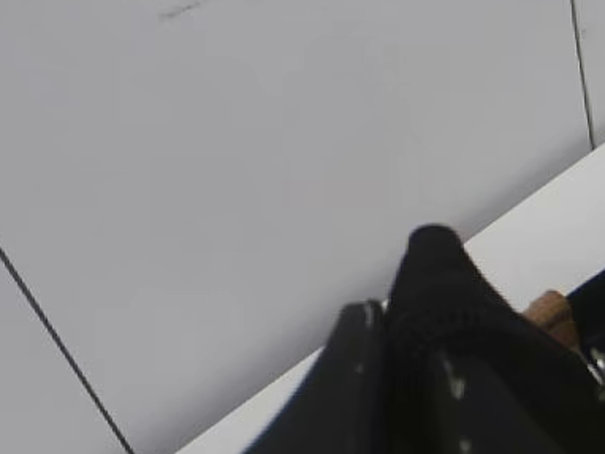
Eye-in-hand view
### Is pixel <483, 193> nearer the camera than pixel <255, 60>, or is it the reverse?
pixel <255, 60>

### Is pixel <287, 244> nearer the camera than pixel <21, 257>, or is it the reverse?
pixel <21, 257>

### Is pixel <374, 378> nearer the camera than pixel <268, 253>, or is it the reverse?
pixel <374, 378>

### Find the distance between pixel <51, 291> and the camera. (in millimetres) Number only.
456

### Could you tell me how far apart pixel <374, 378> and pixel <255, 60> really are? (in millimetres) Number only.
387

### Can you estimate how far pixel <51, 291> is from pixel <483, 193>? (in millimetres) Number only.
321

